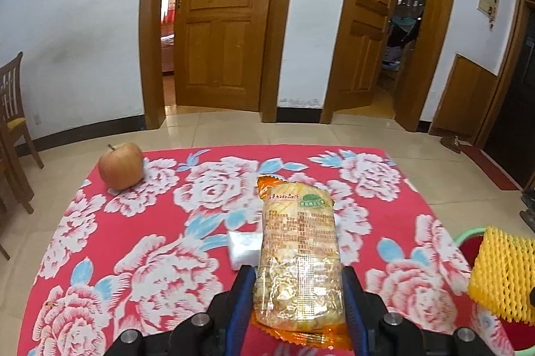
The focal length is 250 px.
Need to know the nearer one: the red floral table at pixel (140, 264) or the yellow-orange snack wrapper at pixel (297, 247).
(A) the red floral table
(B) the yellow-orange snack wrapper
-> B
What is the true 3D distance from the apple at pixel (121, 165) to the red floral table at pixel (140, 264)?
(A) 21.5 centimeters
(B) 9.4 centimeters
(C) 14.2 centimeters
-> C
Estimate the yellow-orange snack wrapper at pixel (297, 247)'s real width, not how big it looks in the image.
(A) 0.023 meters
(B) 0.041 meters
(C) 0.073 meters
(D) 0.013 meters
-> B
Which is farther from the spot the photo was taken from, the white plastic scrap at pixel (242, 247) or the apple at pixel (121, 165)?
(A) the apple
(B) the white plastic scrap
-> A
